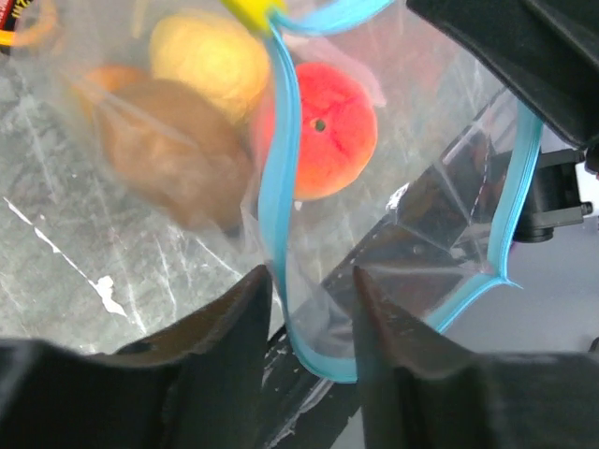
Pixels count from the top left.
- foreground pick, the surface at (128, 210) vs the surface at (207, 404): surface at (207, 404)
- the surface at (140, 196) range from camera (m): 0.321
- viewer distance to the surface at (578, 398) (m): 0.030
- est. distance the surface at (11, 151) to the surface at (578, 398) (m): 0.350
